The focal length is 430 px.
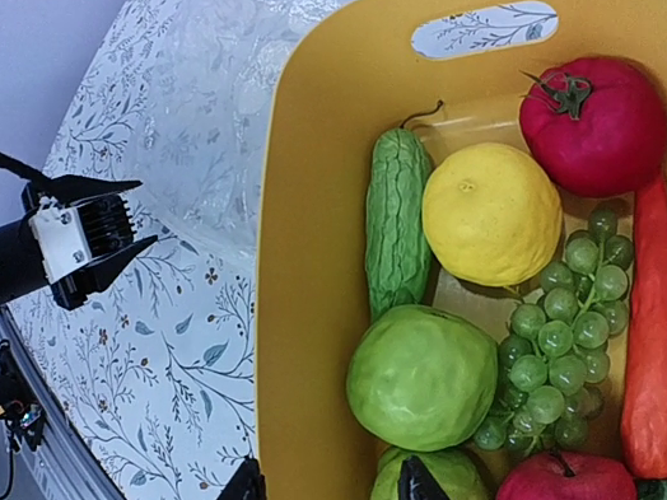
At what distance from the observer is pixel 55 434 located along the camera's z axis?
454 millimetres

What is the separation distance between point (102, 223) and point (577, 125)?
0.265m

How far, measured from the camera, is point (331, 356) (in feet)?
0.734

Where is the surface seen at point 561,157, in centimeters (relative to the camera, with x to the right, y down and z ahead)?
(11.2, -4.6, 19.0)

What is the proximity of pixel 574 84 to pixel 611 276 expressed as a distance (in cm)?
9.8

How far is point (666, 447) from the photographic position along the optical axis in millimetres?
150

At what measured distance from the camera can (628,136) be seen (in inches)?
6.51

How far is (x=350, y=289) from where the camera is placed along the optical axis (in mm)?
249

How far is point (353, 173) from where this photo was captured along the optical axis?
260mm

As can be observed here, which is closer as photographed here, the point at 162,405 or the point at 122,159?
the point at 162,405

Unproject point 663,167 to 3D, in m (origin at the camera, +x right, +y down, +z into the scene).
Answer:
(0.187, -0.047, 0.194)

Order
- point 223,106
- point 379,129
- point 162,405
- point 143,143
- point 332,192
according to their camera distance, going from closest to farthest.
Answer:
1. point 332,192
2. point 379,129
3. point 162,405
4. point 223,106
5. point 143,143

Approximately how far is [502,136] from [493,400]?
0.163 metres

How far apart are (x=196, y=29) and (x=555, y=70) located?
41.3cm

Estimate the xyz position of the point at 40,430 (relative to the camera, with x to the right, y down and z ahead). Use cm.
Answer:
(-40.4, 25.0, 46.7)

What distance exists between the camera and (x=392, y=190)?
248 millimetres

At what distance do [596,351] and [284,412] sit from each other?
0.511 feet

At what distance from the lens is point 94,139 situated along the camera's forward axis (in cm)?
51.7

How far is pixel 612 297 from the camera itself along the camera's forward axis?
0.616 feet

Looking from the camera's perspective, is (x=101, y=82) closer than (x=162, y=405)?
No

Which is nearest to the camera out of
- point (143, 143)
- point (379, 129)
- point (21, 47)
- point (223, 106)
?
point (379, 129)

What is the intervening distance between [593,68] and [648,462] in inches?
7.75

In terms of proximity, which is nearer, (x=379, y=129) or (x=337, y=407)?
(x=337, y=407)
